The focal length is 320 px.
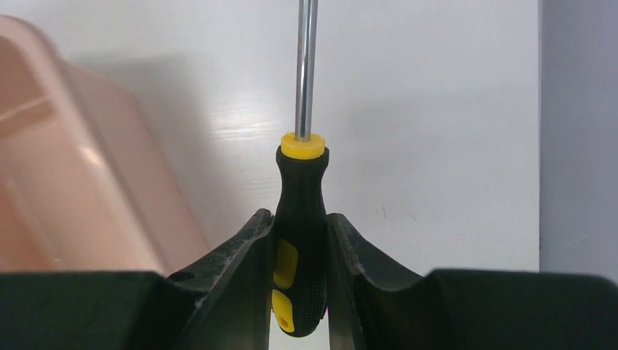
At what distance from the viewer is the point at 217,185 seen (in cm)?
34.3

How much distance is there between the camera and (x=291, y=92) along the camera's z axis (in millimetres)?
330

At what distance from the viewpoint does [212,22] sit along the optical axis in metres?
0.32

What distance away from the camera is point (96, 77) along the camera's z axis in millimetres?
256

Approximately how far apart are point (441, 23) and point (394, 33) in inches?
1.98

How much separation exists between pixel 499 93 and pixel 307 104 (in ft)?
1.02

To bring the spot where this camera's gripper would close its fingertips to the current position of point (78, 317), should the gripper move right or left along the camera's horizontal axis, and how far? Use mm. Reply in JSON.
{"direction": "left", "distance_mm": 20}

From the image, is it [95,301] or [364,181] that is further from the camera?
[364,181]

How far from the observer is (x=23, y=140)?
32.0cm

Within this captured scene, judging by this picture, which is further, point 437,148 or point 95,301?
point 437,148

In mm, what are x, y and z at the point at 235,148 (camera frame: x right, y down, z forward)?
(-77, -27, 338)

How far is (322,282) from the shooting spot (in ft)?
0.41

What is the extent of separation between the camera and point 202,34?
317 millimetres

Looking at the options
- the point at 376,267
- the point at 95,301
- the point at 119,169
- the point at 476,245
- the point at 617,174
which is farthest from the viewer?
the point at 476,245

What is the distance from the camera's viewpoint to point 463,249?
37.0cm

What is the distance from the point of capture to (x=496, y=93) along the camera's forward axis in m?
0.34

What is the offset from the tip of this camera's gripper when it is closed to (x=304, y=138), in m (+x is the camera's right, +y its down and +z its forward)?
(0.002, -0.032, -0.032)

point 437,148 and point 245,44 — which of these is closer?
point 245,44

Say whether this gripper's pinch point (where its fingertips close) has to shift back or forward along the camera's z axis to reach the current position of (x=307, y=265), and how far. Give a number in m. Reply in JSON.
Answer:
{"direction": "back", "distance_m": 0.028}

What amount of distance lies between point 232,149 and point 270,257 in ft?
0.79

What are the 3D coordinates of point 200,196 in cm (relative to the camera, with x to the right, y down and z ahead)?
(-11.7, 2.5, 34.5)

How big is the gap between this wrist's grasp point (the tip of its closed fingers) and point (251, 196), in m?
0.21

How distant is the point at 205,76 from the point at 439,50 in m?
0.25

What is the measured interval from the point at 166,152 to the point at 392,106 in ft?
0.81

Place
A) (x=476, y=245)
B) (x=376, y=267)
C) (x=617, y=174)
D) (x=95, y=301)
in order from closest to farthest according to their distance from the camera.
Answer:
(x=95, y=301) → (x=376, y=267) → (x=617, y=174) → (x=476, y=245)

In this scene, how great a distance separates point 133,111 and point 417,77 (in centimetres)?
29.4

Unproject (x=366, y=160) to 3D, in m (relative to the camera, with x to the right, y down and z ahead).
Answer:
(0.066, -0.014, 0.346)
